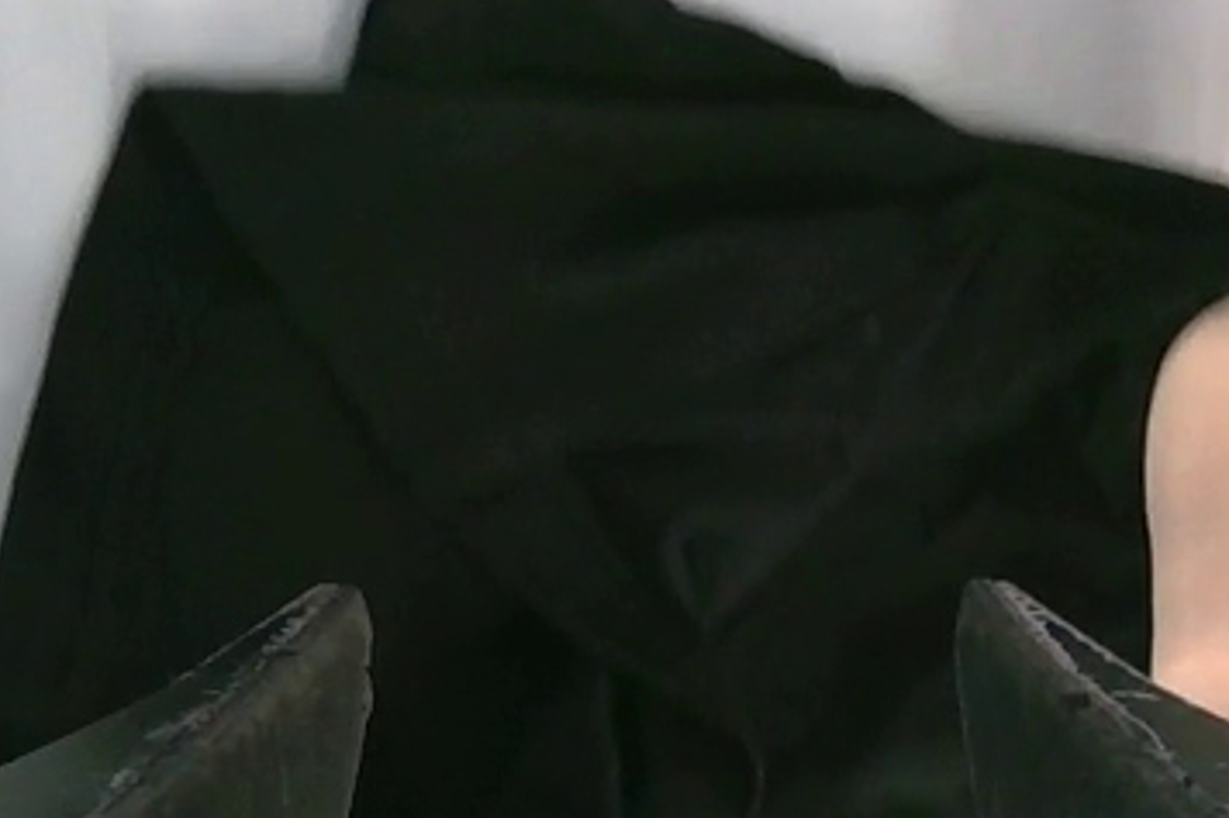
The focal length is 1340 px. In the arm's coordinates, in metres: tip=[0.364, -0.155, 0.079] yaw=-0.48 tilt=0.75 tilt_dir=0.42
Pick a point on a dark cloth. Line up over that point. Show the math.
Dark cloth: at (598, 333)
Spot straight below the gripper: (449, 463)
Offset right in the image ~ 0.024 m
Offset up in the image ~ 0.018 m
Image right, in the arm's axes = (cos(yaw), sin(yaw)) = (cos(-0.48), sin(-0.48)) = (0.887, -0.462)
Image up, in the arm's axes = (-sin(yaw), cos(yaw)) = (0.462, 0.887)
Move = offset right * image right + offset up * image up = 0.024 * (0.887, -0.462) + 0.018 * (0.462, 0.887) = (0.030, 0.005) m
Target = tip + move = (0.364, -0.155) + (0.030, 0.005) = (0.394, -0.150) m
Length of the move = sqrt(0.030**2 + 0.005**2) = 0.030 m
Already lined up (within 0.02 m)? 0.030 >= 0.02, so no
